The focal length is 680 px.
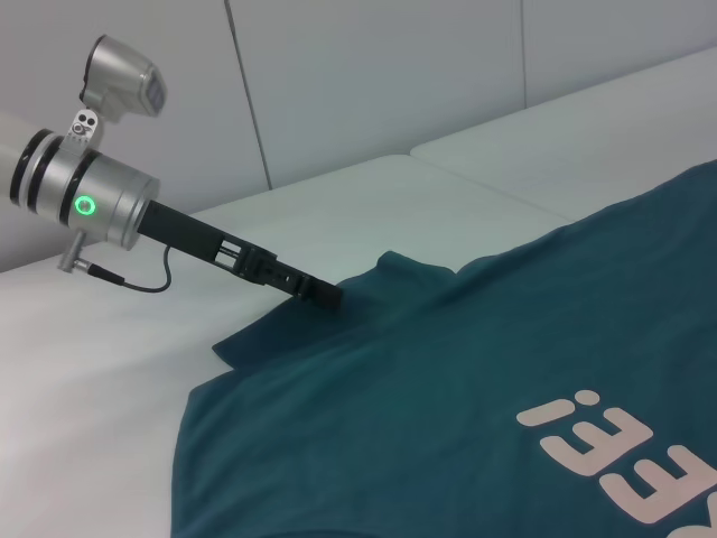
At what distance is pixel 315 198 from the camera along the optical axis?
0.78 m

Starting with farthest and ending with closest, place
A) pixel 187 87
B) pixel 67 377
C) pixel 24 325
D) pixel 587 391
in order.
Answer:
pixel 187 87, pixel 24 325, pixel 67 377, pixel 587 391

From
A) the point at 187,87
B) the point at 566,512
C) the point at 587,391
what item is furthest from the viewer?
the point at 187,87

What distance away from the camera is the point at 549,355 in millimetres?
439

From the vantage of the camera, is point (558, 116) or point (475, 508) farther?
point (558, 116)

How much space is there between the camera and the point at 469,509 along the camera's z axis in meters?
0.34

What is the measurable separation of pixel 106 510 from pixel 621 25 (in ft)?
3.00

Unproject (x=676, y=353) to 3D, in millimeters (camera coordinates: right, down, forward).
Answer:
(190, 50, 419)

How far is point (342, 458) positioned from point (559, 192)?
0.40 metres

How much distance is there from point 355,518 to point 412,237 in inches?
13.35

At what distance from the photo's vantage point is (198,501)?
0.38 meters

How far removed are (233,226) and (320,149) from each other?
0.586 ft

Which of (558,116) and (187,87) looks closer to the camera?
(187,87)

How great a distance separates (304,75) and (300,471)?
0.56 meters

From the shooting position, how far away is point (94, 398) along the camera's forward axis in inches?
19.57

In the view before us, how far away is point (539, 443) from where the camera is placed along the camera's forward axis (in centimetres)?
37.4

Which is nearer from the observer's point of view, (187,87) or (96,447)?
(96,447)

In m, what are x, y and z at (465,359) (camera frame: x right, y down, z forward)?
(0.067, 0.059, 0.451)

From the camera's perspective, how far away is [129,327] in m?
0.58

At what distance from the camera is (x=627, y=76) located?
1.00 metres

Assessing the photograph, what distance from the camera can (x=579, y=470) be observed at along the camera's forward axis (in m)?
0.35

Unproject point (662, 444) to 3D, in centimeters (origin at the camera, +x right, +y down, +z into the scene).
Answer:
(15.5, 9.1, 35.8)

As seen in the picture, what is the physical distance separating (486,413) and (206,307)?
0.946 feet
